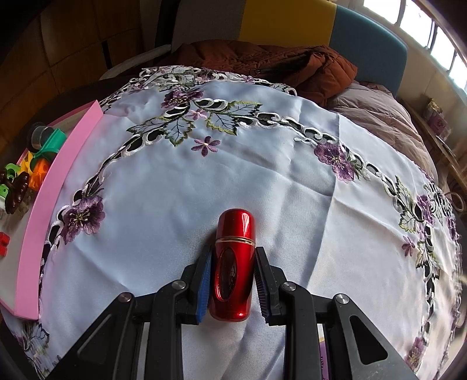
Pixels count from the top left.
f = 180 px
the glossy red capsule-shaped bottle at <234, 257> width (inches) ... 0.9
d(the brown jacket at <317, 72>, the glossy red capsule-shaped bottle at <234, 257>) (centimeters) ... 51.3
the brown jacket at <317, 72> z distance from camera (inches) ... 13.6
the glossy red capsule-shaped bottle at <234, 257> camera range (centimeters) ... 10.2
